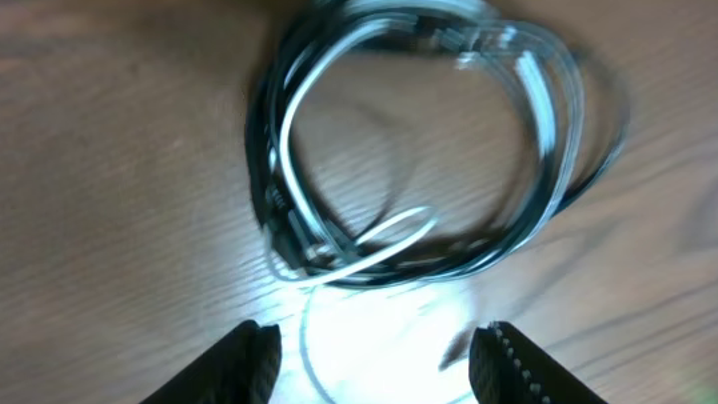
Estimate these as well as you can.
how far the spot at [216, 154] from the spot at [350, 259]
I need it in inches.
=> Straight line: 3.1 in.
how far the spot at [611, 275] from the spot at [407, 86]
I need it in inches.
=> Straight line: 6.3 in.
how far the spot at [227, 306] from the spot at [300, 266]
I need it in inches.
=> Straight line: 1.6 in.
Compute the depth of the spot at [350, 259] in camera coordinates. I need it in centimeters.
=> 21.5 cm, roughly.
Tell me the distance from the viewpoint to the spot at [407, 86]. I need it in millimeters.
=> 200 mm.
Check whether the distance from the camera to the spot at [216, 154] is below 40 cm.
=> yes
